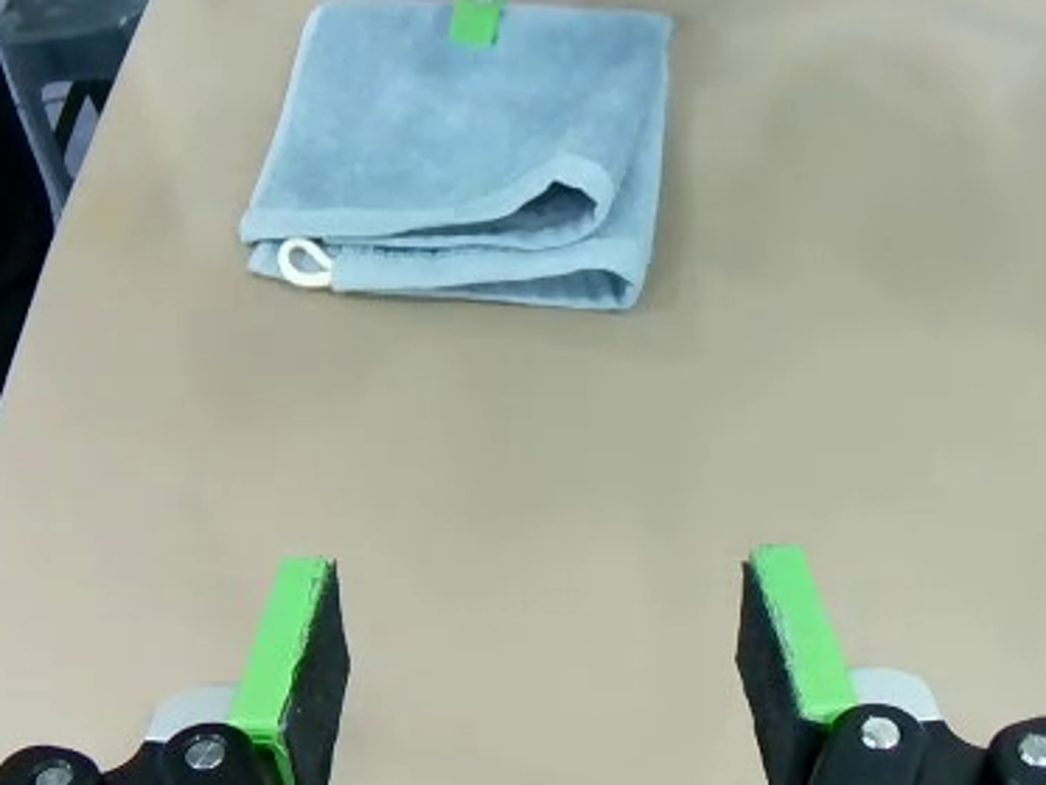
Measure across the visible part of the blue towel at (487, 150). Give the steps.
Actual size ≈ 19.7 cm
Edge pixels: (277, 135), (660, 163)
Size in the image = √((660 - 277)² + (163 - 135)²) = 384 px
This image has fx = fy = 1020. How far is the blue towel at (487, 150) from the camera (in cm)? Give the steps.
Distance = focal length × actual size / size in the image = 1020 × 19.7 / 384 = 52.3 cm
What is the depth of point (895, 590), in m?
0.380
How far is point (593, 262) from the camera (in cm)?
45.2
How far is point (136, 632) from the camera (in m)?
0.382
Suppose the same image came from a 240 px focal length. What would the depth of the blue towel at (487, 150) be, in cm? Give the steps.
Distance = focal length × actual size / size in the image = 240 × 19.7 / 384 = 12.3 cm
